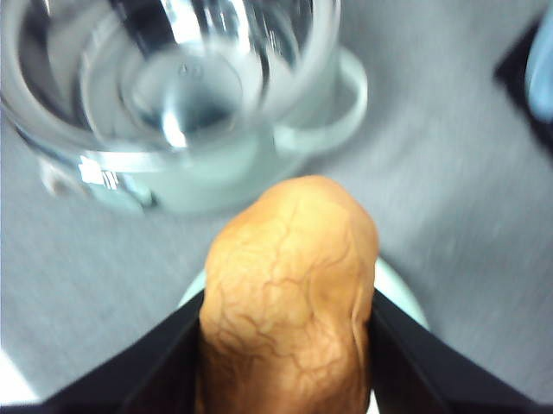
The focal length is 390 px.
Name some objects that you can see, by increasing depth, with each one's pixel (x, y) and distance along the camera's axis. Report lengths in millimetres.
- light green plate: [387, 280], 309 mm
- metal bowl: [120, 85], 349 mm

